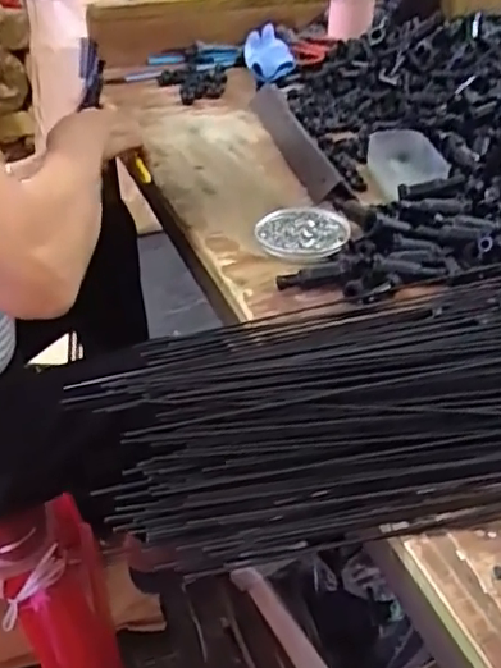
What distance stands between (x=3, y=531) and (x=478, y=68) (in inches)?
31.13

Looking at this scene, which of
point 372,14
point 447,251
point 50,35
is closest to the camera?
point 447,251

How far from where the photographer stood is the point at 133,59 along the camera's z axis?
110.5cm

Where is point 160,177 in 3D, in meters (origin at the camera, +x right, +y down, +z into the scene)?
(-0.105, -0.181, 0.864)

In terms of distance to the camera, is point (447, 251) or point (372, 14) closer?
point (447, 251)

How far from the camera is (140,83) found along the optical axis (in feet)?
3.555

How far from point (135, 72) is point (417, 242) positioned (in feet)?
2.044

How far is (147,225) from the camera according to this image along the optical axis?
212.4 centimetres

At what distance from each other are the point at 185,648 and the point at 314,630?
0.253 m

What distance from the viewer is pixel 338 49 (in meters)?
1.068

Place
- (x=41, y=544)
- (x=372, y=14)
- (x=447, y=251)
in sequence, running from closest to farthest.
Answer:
1. (x=447, y=251)
2. (x=41, y=544)
3. (x=372, y=14)

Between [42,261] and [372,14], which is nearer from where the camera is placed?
[42,261]

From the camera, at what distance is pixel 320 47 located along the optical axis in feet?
3.591

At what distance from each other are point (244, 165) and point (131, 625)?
0.742m

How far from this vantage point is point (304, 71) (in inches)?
41.79

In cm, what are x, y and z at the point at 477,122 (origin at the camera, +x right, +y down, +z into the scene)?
(25.0, -23.1, 82.9)

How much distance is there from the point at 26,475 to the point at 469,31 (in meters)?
0.838

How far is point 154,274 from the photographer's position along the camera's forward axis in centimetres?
207.8

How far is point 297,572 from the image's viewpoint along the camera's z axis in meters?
1.017

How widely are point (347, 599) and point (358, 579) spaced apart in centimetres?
3.6

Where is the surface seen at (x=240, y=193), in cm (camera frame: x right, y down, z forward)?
(-1.2, -15.3, 81.9)

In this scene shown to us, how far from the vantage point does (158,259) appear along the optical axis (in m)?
2.060

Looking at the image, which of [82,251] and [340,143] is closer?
[82,251]
